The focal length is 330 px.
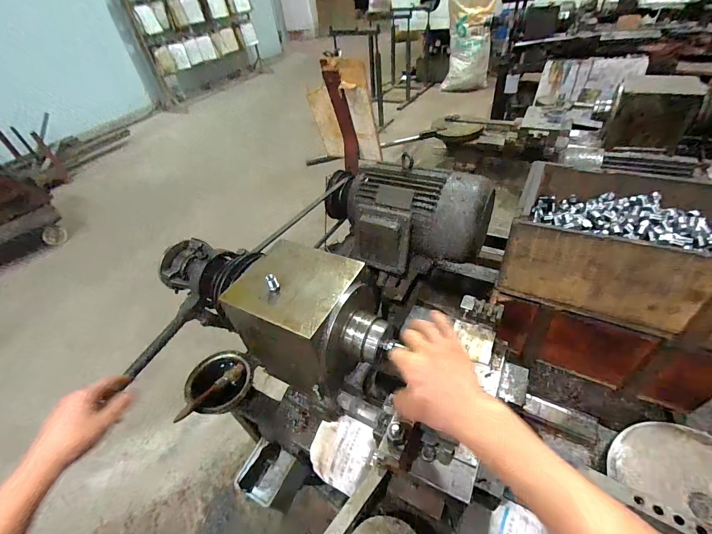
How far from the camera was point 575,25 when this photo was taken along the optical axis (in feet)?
6.865

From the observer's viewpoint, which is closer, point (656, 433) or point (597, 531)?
point (597, 531)

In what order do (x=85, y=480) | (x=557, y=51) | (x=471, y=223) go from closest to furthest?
(x=471, y=223), (x=85, y=480), (x=557, y=51)

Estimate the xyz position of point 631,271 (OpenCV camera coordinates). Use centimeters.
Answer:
(39.4, 0.6, 47.5)

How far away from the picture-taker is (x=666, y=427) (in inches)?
17.10

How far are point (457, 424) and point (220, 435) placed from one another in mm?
1319

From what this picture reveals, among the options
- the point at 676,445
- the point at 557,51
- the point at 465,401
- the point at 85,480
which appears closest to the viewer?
the point at 465,401

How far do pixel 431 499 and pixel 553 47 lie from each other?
281.3cm

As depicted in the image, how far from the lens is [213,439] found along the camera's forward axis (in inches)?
52.41

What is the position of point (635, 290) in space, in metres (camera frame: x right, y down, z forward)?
(0.410, 0.034, 0.488)

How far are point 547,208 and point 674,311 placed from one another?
26.4cm

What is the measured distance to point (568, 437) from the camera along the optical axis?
1.616 feet

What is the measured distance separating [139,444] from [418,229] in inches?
57.32

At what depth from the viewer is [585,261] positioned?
49.6 cm

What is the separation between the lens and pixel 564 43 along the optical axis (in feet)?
7.156

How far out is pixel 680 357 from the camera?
1.660 ft

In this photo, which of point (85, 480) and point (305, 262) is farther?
point (85, 480)

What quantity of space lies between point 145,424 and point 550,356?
1.525 meters

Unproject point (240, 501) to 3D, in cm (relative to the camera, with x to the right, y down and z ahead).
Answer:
(-41.2, 83.6, 118.3)

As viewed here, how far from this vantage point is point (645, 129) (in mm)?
937

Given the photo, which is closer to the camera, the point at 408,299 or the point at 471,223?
the point at 471,223

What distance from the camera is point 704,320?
0.457 meters

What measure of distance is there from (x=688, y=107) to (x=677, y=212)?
578 mm
